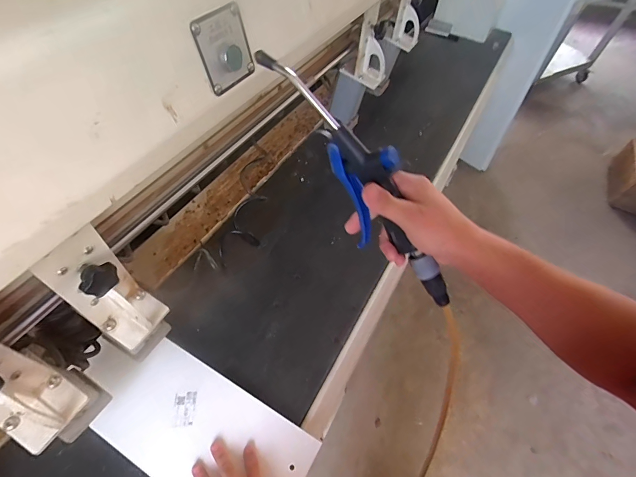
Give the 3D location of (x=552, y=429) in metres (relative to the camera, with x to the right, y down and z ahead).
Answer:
(0.962, 0.781, 1.423)

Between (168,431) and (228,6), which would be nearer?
(228,6)

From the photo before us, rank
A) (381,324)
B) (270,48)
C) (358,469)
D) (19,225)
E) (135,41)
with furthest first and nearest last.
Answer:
(381,324), (358,469), (270,48), (135,41), (19,225)

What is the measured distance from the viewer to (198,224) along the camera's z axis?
3.795ft

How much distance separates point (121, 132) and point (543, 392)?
1.735 metres

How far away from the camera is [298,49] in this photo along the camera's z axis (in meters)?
0.483

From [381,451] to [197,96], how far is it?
143.2 centimetres

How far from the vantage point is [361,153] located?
0.348m

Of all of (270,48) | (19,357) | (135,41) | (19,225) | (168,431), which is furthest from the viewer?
(168,431)

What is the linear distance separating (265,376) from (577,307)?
502mm

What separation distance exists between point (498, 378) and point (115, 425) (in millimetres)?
1532

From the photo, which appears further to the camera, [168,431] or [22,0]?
[168,431]

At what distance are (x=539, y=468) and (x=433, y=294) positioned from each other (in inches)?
57.84

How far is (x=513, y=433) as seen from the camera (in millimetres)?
1502

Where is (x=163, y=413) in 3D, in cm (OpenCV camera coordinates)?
(-26.0, 29.3, 58.3)

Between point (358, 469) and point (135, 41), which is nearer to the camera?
point (135, 41)

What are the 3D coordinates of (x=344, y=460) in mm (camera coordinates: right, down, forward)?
(101, 835, 1307)

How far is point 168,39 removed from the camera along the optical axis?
31.8 centimetres

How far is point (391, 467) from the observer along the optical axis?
1.316 m

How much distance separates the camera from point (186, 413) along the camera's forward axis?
0.585 meters

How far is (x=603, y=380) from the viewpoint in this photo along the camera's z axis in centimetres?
35.2

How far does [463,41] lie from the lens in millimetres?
1772

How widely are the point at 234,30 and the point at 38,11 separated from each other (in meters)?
0.179
